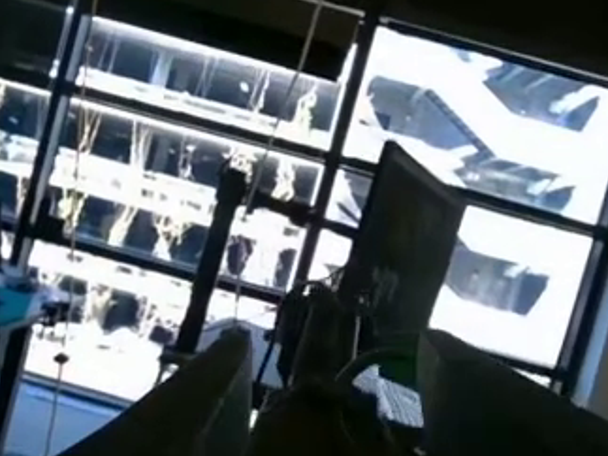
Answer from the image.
Pixel x=490, y=234 lies at roughly 3.5 m from the camera.
Ranking pixel x=14, y=289 and pixel x=471, y=115 by depth, the farther comes out as pixel x=471, y=115.
The range from the camera to pixel x=132, y=276 is 3.4 m.
